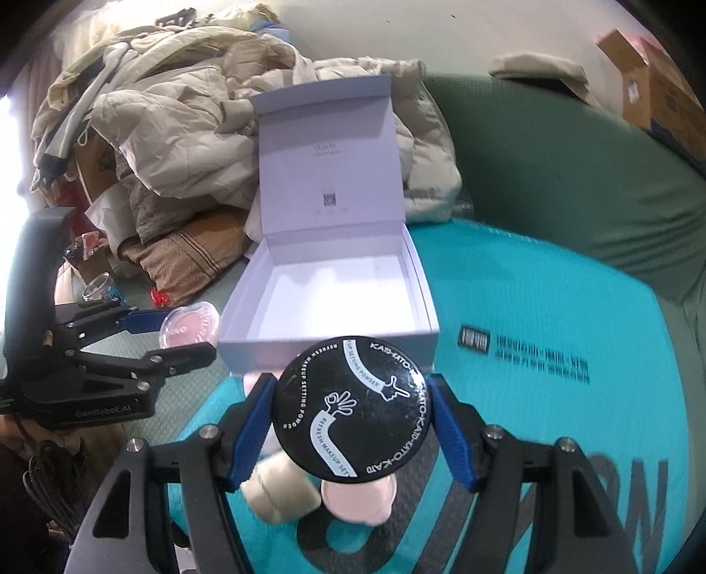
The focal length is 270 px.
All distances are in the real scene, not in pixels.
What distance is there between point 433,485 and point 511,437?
161 millimetres

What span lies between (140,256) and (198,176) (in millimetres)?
205

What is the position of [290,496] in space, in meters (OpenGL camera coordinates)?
(-0.041, -0.132, -0.150)

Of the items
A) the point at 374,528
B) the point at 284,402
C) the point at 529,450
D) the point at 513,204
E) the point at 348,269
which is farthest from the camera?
the point at 513,204

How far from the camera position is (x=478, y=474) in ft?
0.200

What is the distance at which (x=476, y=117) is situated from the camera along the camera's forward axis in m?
0.392

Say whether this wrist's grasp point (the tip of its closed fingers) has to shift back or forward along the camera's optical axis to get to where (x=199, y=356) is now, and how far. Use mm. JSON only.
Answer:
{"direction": "forward", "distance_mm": 32}

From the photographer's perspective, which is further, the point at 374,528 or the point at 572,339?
the point at 572,339

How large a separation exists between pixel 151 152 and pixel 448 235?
0.530 metres

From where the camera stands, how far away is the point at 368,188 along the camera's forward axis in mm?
380

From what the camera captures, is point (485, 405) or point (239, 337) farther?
point (239, 337)

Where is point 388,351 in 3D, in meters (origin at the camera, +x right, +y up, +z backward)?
(0.016, -0.019, -0.112)

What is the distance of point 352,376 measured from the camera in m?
0.107

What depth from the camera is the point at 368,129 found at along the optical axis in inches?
14.15

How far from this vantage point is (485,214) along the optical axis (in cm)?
50.4

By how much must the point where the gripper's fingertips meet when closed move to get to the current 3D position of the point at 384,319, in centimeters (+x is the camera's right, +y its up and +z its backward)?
(4.0, 2.0, -19.6)

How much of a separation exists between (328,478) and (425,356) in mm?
183

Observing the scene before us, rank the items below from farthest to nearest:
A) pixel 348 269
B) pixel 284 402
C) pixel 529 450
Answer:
1. pixel 348 269
2. pixel 284 402
3. pixel 529 450

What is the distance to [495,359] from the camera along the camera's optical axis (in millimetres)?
268

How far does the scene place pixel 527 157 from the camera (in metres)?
0.383

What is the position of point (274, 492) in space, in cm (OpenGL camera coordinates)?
(-5.2, -12.8, -14.9)

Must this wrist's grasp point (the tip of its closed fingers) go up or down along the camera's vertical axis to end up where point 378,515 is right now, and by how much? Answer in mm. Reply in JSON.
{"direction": "down", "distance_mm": 121}

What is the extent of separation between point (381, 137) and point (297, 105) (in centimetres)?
15.2

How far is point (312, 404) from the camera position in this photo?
0.102 meters

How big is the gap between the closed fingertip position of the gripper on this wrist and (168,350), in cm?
11.9

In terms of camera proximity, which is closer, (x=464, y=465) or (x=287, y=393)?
(x=464, y=465)

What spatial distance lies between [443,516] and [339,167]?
0.448 meters
